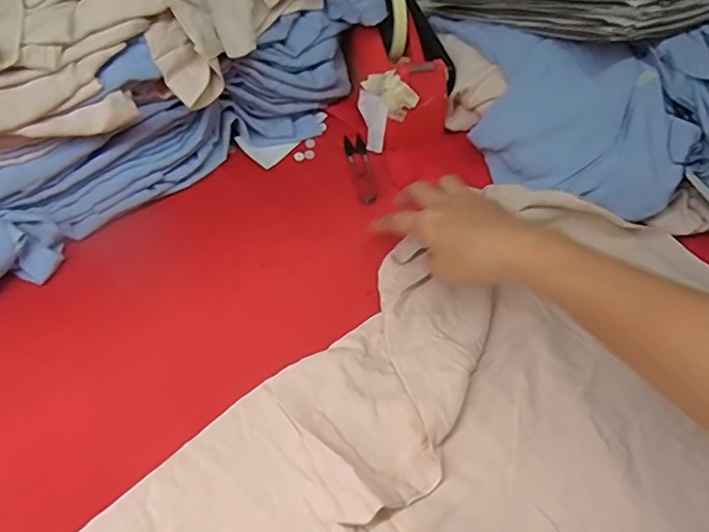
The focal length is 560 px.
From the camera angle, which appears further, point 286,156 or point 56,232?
point 286,156

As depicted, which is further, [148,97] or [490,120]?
[490,120]

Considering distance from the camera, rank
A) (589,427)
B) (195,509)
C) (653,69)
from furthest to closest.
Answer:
(653,69)
(589,427)
(195,509)

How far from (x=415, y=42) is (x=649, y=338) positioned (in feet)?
1.36

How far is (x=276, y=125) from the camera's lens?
2.003 feet

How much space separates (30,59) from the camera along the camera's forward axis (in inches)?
16.85

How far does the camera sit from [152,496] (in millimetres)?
389

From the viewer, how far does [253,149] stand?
0.59 m

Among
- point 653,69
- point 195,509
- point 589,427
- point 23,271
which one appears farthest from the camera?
point 653,69

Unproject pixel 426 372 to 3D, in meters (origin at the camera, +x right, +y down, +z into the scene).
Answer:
(0.058, 0.085, 0.446)

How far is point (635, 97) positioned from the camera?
0.55 m

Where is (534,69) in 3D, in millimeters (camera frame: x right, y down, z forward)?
(181, -198, 560)

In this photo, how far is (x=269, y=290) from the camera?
22.96 inches

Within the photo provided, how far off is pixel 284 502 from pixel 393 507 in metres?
0.08

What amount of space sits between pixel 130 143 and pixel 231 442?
0.965 ft

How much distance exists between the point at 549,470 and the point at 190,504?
26.2cm

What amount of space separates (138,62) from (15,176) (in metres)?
0.14

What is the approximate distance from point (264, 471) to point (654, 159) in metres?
0.46

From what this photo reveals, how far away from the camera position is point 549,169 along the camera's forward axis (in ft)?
1.81

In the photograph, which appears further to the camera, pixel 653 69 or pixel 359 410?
pixel 653 69

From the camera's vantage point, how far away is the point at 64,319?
1.755 ft

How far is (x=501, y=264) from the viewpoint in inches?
15.30

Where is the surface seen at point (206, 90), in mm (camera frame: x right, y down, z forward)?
(-134, -158, 502)
